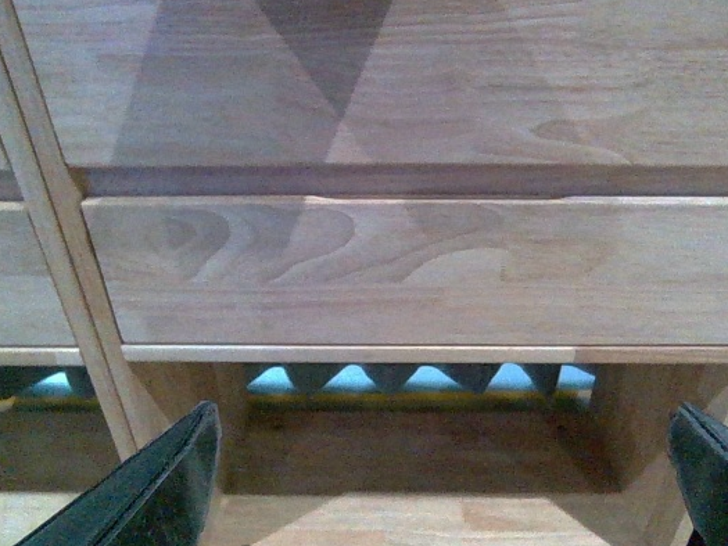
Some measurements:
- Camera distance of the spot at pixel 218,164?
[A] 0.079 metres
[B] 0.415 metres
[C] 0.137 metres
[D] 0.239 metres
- B
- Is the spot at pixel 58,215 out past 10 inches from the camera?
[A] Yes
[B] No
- A
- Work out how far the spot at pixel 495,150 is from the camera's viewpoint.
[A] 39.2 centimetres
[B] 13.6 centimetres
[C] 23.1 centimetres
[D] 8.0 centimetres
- A
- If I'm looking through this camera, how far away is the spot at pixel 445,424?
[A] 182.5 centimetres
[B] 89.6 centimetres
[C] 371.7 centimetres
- B
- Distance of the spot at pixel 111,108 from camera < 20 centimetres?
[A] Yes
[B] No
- B
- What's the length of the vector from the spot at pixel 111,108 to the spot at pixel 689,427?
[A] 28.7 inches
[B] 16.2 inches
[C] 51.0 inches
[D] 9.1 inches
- B
